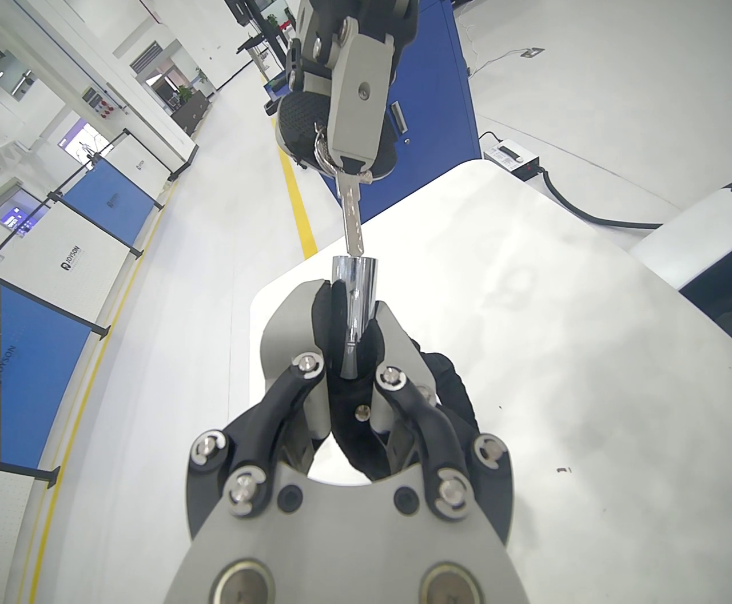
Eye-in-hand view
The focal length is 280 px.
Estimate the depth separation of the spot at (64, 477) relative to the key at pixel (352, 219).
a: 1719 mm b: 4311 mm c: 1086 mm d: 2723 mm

a

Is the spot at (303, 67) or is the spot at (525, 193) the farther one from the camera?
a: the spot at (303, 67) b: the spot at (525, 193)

b

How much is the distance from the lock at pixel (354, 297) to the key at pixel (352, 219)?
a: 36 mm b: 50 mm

a

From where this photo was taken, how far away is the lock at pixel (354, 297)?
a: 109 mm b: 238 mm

a

